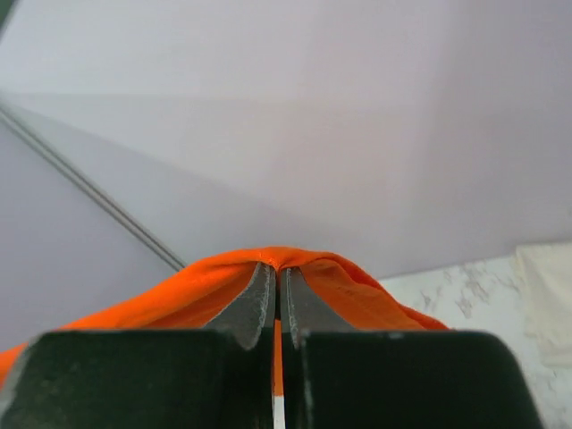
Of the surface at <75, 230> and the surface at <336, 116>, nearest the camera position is the surface at <336, 116>.
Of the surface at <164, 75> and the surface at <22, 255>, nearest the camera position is the surface at <164, 75>.
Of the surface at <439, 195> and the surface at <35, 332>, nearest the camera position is the surface at <439, 195>.
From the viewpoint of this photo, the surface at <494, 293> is 68.5 cm away.
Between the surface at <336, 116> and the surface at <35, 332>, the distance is 81.2 cm.
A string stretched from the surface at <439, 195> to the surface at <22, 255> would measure 93.1 cm.
